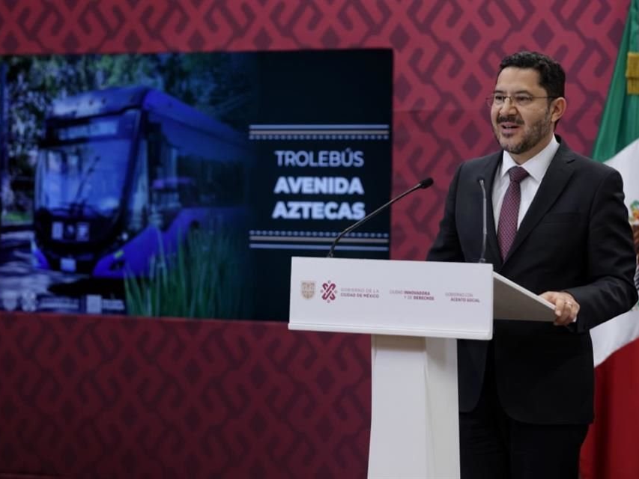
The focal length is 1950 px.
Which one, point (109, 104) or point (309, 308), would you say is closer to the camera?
point (309, 308)

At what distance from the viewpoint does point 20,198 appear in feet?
29.6

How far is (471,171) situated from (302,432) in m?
3.63

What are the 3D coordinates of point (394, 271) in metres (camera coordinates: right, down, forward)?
(0.15, 0.06, 3.96)

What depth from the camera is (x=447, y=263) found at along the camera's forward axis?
387 centimetres

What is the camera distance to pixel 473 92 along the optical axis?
801 centimetres

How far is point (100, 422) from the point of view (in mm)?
8896

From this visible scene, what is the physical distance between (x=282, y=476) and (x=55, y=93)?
203 cm

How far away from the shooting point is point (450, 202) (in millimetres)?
5069

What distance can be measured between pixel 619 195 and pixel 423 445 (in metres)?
0.91

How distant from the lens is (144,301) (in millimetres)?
8754

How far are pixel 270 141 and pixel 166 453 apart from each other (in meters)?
1.50

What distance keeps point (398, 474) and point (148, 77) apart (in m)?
4.79

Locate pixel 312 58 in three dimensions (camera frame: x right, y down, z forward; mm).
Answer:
(-29, -777, 8375)

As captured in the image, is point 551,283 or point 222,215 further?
point 222,215

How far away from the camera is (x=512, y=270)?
4.63 m

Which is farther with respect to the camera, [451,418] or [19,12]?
[19,12]

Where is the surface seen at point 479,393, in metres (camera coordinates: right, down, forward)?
(0.38, 0.36, 4.61)

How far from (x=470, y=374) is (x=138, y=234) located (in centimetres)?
422

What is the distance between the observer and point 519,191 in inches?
186

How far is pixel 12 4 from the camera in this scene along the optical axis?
902 cm
